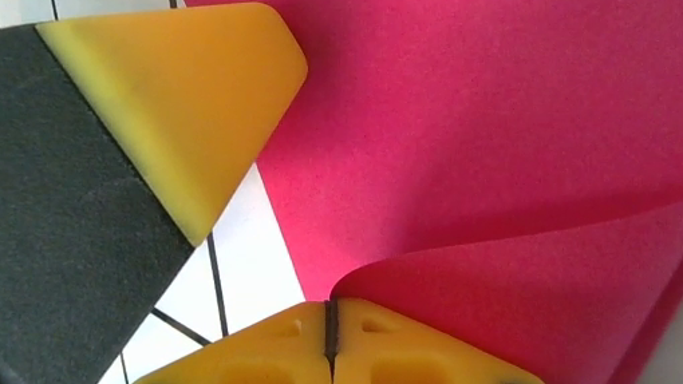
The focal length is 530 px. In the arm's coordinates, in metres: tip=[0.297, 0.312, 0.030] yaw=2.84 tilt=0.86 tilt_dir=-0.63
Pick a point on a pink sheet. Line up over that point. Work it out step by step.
Pink sheet: at (516, 129)
Where the gripper would land: (397, 295)
Gap right in the picture ≈ 0.023 m
Gap up in the picture ≈ 0.037 m
Picture right, in the arm's axes = (cos(yaw), sin(yaw)) = (cos(2.84), sin(2.84)) = (-0.955, 0.297)
Picture up, in the arm's axes = (-sin(yaw), cos(yaw)) = (-0.297, -0.955)
Move = gap right * picture right + gap up * picture up = 0.023 * (-0.955, 0.297) + 0.037 * (-0.297, -0.955) = (-0.033, -0.029) m
Target = tip + move = (0.297, 0.312) + (-0.033, -0.029) = (0.264, 0.283) m
Distance to move = sqrt((-0.033)^2 + (-0.029)^2) = 0.044 m
Already lined up (within 0.02 m)? 0.044 >= 0.02, so no
